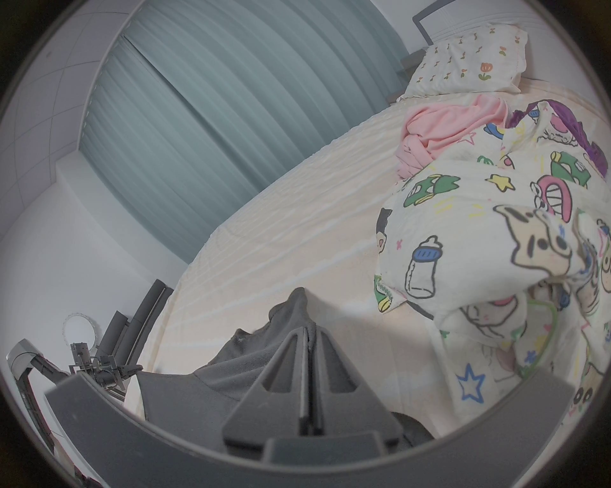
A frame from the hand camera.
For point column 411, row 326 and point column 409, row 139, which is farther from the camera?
point column 409, row 139
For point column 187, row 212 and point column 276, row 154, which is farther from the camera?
point column 187, row 212
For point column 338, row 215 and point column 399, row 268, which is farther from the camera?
point column 338, row 215
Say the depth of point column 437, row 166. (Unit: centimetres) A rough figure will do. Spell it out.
twelve centimetres
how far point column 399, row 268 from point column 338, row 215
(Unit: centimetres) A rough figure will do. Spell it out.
twenty centimetres
